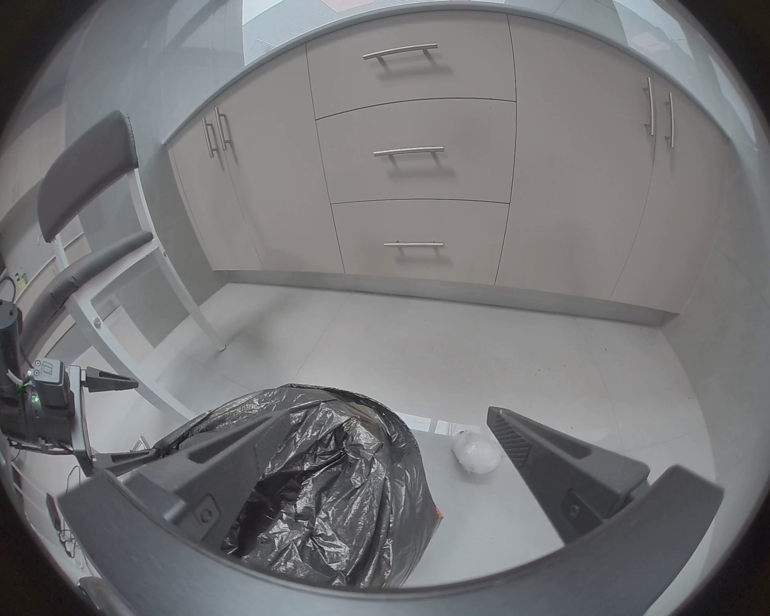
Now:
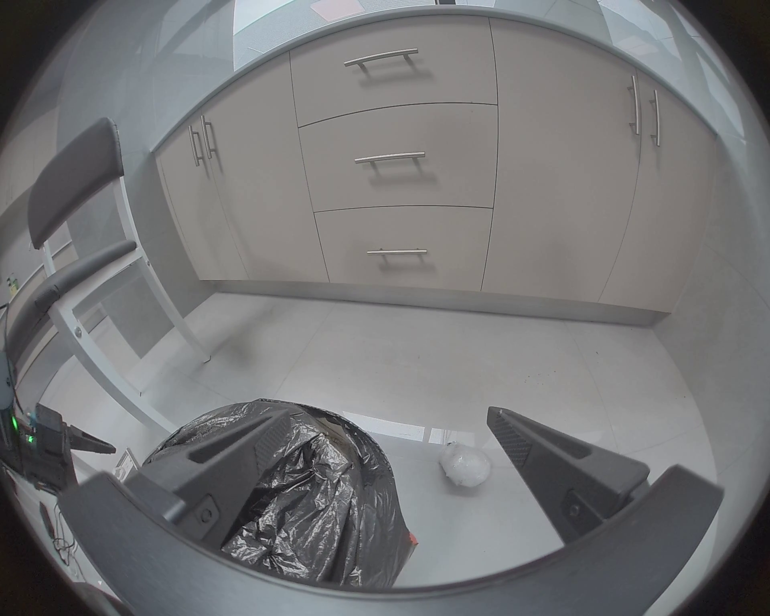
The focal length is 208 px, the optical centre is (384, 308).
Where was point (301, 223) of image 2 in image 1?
[318, 214]
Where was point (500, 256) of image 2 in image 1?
[514, 251]
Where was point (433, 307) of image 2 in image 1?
[447, 300]
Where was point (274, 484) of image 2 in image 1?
[307, 466]
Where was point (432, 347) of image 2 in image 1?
[446, 339]
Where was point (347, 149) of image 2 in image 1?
[365, 142]
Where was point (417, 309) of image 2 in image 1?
[431, 301]
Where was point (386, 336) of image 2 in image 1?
[400, 327]
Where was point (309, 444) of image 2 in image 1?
[342, 427]
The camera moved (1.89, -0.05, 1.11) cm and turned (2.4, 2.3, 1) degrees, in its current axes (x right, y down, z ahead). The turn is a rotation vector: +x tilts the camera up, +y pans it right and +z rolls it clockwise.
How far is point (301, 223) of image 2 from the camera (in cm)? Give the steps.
Same point in image 1: (318, 214)
Lens distortion: too large to triangulate
Depth by eye ≈ 54.8 cm
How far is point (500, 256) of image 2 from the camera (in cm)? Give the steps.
Same point in image 1: (514, 251)
Lens distortion: too large to triangulate
Depth by eye ≈ 46.8 cm
